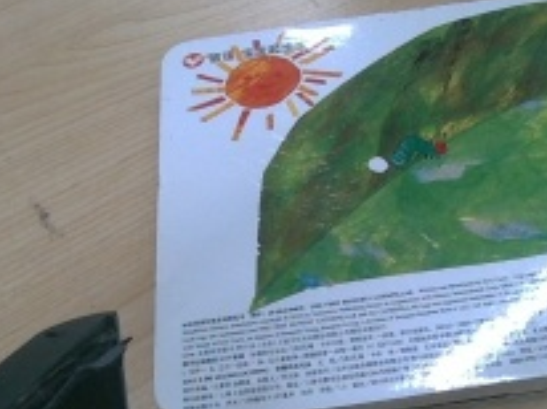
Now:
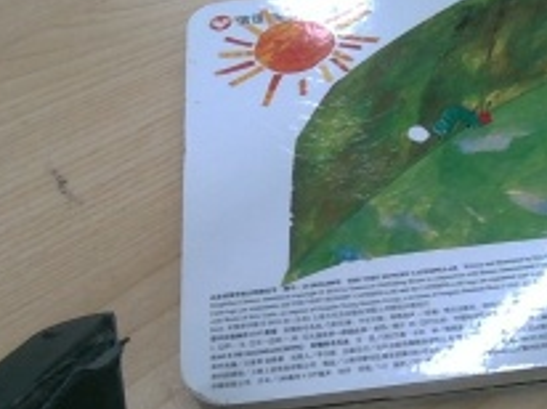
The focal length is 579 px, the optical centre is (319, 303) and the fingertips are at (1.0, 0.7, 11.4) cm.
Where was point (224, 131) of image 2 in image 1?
[196, 165]
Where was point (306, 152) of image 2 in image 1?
[273, 184]
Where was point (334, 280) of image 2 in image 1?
[297, 306]
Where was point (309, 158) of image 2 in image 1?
[275, 189]
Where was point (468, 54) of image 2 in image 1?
[426, 87]
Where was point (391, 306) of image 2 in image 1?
[351, 330]
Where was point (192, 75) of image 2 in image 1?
[166, 112]
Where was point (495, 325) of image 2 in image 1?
[447, 346]
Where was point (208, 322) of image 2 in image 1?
[180, 349]
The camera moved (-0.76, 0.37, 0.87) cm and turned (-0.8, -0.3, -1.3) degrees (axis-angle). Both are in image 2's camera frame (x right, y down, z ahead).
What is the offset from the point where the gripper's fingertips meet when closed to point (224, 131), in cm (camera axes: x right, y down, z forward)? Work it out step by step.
In image 1: (196, 165)
Lens distortion: small
Corrected for the turn = (196, 165) rotated by (0.8, 0.3, 1.3) degrees = (202, 154)
Disparity in y = 154 - 131 = 23 px
Pixels from centre = 154 - 303 = -149 px
Depth = (focal length × move down - pixels from centre × move ahead) / disparity = (579 × 0.37 - (-149) × 0.87) / 23 = (214.23 - (-129.63)) / 23 = 343.86 / 23 = 15.0 cm
Right of the camera = (x - centre x) × depth / focal length = (224 - 319) × 15.0 / 579 = -2.5 cm
Down from the camera = (y - centre y) × depth / focal length = (131 - 303) × 15.0 / 579 = -4.5 cm
Offset = (right, down, depth) - fingertips = (-2.5, -4.5, 15.0) - (1.0, 0.7, 11.4) = (-3.5, -5.2, 3.6) cm
Between the fingers? no
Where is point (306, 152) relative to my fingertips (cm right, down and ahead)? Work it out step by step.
In image 1: (273, 184)
Lens distortion: small
Corrected for the turn = (273, 184) rotated by (0.8, 0.3, 1.3) degrees = (279, 175)
Disparity in x = 279 - 306 = -27 px
Pixels from centre = 279 - 319 = -40 px
Depth = (focal length × move right - pixels from centre × move ahead) / disparity = (579 × (-0.76) - (-40) × 0.87) / (-27) = (-440.04 - (-34.8)) / (-27) = -405.24 / (-27) = 15.0 cm
Right of the camera = (x - centre x) × depth / focal length = (306 - 319) × 15.0 / 579 = -0.3 cm
Down from the camera = (y - centre y) × depth / focal length = (152 - 303) × 15.0 / 579 = -3.9 cm
Offset = (right, down, depth) - fingertips = (-0.3, -3.9, 15.0) - (1.0, 0.7, 11.4) = (-1.3, -4.6, 3.6) cm
Between the fingers? no
